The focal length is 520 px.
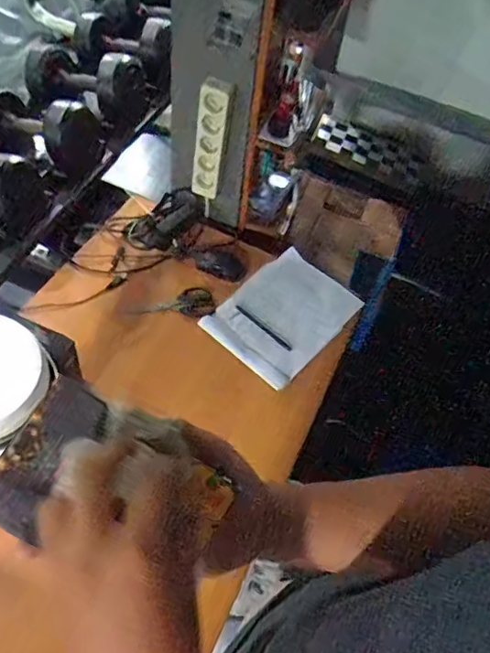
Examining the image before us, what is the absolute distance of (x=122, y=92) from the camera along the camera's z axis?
1.486 metres

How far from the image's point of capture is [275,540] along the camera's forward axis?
40.0 centimetres

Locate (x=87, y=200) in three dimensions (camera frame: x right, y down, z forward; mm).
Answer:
(-409, -326, 1378)

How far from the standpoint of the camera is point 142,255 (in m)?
1.199

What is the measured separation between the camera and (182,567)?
28.4cm

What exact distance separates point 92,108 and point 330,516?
1.406m

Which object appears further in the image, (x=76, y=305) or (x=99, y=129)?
(x=99, y=129)

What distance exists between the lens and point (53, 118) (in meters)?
1.221

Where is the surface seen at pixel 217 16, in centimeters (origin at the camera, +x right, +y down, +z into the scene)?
(-5.1, -57.4, 100.2)

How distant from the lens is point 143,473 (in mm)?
308

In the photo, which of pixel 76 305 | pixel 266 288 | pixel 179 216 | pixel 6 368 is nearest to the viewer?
pixel 6 368

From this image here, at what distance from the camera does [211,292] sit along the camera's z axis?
1220mm

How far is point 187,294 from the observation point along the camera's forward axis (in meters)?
1.119

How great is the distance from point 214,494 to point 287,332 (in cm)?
78.5

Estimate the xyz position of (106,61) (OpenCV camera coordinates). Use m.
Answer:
(-0.365, -0.698, 1.425)

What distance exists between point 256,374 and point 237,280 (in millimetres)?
260

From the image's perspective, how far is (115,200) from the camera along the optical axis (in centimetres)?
141.1

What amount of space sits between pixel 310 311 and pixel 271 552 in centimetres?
80.9

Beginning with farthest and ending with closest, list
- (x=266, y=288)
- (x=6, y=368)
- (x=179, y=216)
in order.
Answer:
1. (x=179, y=216)
2. (x=266, y=288)
3. (x=6, y=368)

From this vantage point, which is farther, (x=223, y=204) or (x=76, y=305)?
(x=223, y=204)

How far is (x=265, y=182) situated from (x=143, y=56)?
636 millimetres

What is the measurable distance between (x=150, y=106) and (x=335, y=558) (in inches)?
58.03

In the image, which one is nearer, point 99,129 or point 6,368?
point 6,368
